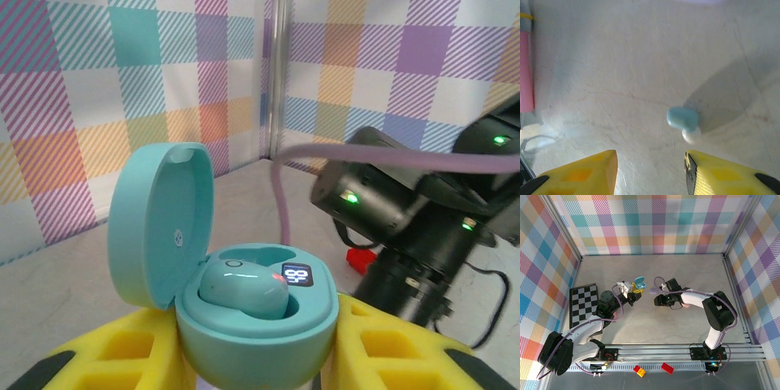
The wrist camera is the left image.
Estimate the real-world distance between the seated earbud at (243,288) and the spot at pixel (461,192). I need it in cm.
about 20.1 centimeters

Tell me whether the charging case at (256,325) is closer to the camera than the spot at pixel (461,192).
yes

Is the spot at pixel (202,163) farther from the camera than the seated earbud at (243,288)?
yes

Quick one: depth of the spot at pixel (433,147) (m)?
about 0.677 meters

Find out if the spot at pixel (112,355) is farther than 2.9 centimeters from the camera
yes

